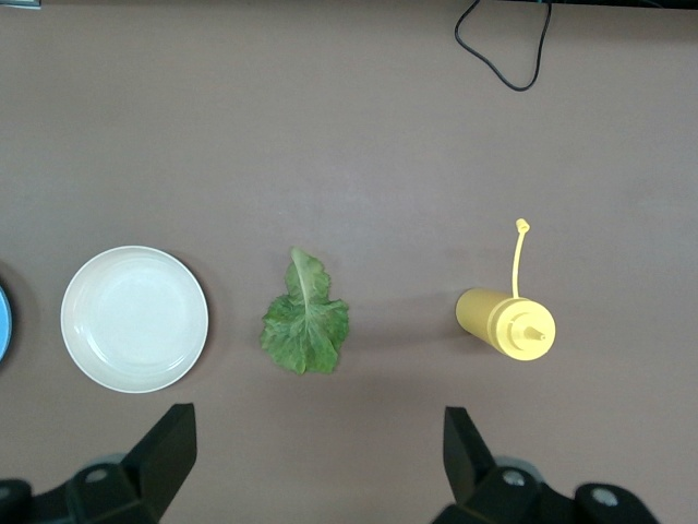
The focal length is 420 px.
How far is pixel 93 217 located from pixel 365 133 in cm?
39.7

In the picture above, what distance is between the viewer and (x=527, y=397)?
59.0cm

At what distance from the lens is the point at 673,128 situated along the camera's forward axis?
58.5cm

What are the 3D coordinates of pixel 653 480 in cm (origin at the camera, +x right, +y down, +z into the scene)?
(42.8, 30.7, 59.2)

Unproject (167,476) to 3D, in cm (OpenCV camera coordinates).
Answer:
(-5.6, 6.4, 12.7)

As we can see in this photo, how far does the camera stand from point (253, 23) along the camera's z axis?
0.581 metres

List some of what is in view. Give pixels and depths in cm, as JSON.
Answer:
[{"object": "lettuce leaf", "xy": [305, 328], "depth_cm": 56.5}, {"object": "cream plate", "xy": [134, 318], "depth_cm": 58.0}, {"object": "yellow squeeze bottle", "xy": [501, 324], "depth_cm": 42.3}]

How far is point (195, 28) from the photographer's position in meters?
0.581

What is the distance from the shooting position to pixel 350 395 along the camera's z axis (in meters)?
0.590

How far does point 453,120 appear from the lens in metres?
0.584

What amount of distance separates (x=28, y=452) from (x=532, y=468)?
2.327 ft

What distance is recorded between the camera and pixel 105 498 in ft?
0.318

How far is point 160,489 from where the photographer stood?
0.400ft

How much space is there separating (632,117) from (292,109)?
0.474 meters

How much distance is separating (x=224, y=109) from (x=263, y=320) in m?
0.296
